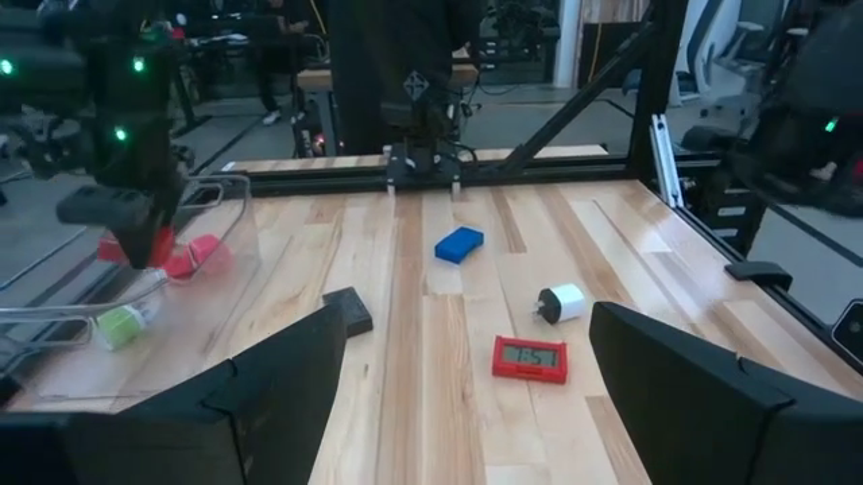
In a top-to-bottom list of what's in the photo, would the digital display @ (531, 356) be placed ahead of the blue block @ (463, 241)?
no

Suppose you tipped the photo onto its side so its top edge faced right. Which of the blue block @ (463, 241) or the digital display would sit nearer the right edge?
the blue block

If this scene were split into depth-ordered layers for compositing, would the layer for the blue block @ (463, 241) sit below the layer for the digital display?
yes

